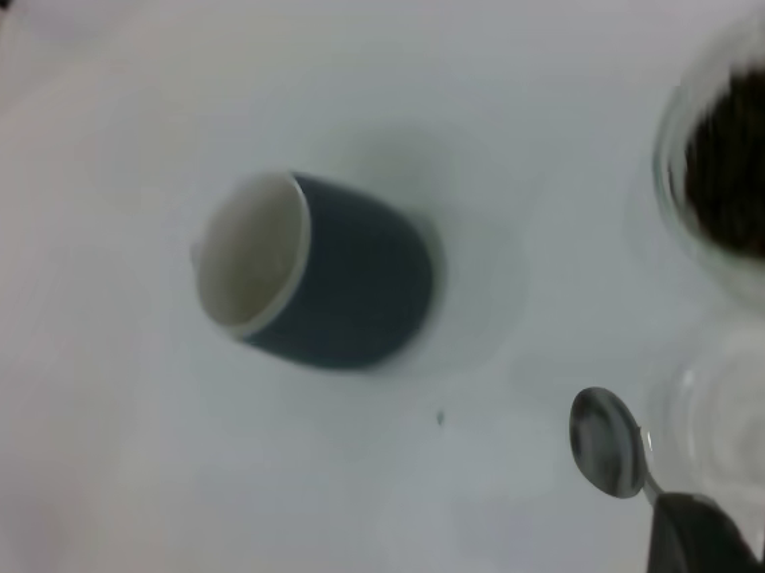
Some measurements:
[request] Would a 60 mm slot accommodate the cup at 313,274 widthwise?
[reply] No
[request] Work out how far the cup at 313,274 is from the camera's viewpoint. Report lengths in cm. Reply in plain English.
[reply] The camera sees the cup at 313,274 at a depth of 33.6 cm.
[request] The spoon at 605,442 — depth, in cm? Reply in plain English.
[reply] Along the camera's viewing axis, the spoon at 605,442 is 19.9 cm out.
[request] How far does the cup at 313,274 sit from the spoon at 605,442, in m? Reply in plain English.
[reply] Measured point to point, the spoon at 605,442 and the cup at 313,274 are 0.171 m apart.
